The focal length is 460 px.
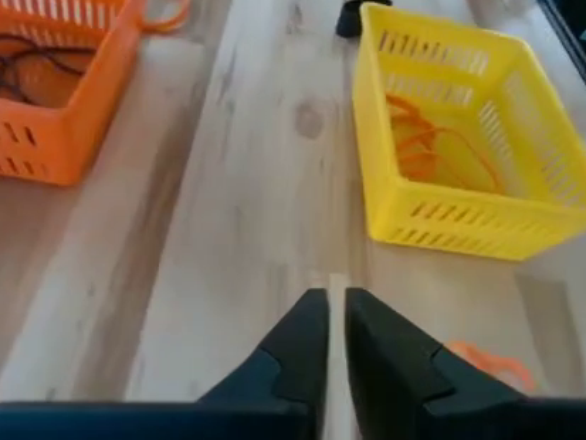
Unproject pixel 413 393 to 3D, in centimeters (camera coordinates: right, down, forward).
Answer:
(1.6, 2.3, 6.0)

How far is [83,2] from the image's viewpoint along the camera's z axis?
0.277 meters

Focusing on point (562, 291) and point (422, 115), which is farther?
point (422, 115)

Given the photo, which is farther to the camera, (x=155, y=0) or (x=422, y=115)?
(x=155, y=0)

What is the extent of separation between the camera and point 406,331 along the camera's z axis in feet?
0.262

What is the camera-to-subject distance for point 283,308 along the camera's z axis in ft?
0.666

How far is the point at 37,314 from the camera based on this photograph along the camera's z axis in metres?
0.178

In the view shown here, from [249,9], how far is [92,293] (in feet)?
0.854

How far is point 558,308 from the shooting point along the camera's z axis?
9.35 inches

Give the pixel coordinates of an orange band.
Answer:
(487, 365)

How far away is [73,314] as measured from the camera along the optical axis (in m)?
0.181

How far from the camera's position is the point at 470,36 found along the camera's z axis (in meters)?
0.290

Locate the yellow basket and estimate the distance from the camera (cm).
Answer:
(473, 148), 30.1 cm

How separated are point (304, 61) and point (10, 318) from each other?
9.58 inches

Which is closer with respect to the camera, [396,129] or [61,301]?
[61,301]

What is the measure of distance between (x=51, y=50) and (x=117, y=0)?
48 millimetres

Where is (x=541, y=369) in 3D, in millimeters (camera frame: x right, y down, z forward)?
(117, 71, 212)

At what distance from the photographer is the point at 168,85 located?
280 mm

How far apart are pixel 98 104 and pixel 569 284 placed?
260 mm
